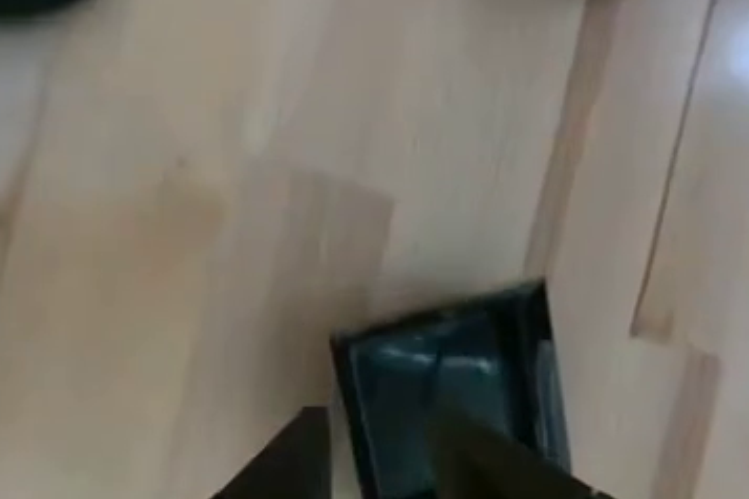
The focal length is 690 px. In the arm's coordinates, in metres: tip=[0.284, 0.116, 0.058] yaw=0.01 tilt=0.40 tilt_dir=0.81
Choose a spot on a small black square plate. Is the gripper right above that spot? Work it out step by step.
Small black square plate: at (458, 359)
Going straight down, the gripper lands at: (296, 379)
Gap right in the picture ≈ 0.042 m
Gap up in the picture ≈ 0.005 m
Picture right, in the arm's axes = (cos(yaw), sin(yaw)) = (cos(0.01), sin(0.01)) = (1.000, 0.010)
Picture up, in the arm's axes = (-sin(yaw), cos(yaw)) = (-0.010, 1.000)
Move = gap right × picture right + gap up × picture up = 0.042 × (1.000, 0.010) + 0.005 × (-0.010, 1.000) = (0.042, 0.005) m
Target = tip + move = (0.284, 0.116) + (0.042, 0.005) = (0.326, 0.121) m
Length of the move = √(0.042² + 0.005²) = 0.042 m
Lined up (within 0.02 m)? 0.042 ≥ 0.02, so no
